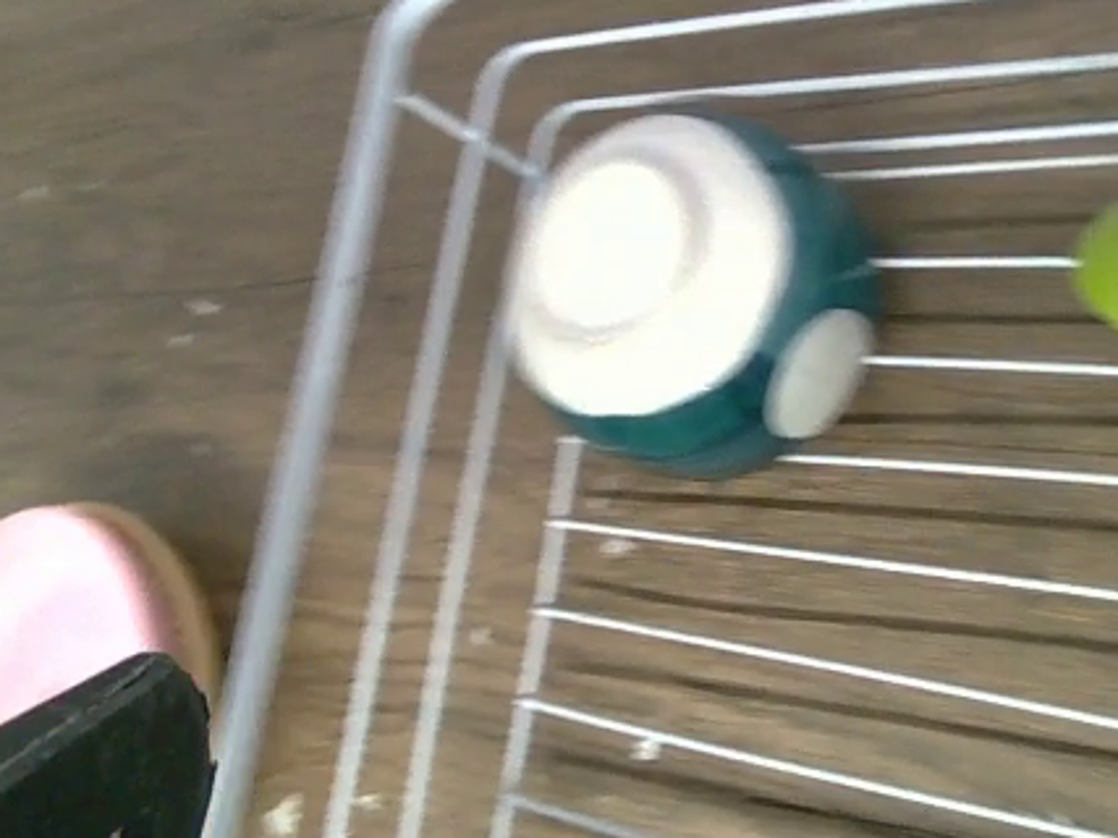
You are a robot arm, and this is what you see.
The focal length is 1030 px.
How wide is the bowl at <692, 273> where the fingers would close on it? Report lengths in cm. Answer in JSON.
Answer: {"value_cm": 10.8}
